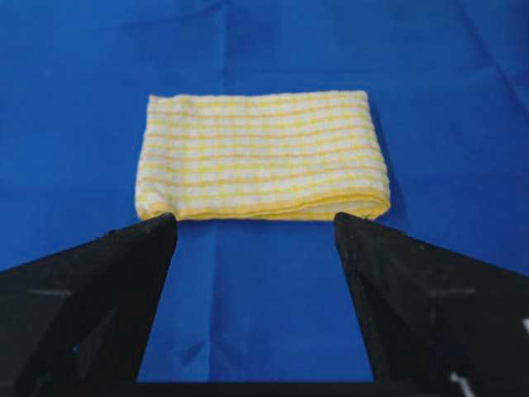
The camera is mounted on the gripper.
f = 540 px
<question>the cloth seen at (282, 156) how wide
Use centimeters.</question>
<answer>18.5 centimeters</answer>
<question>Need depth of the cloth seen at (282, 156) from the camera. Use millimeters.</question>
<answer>420 millimeters</answer>
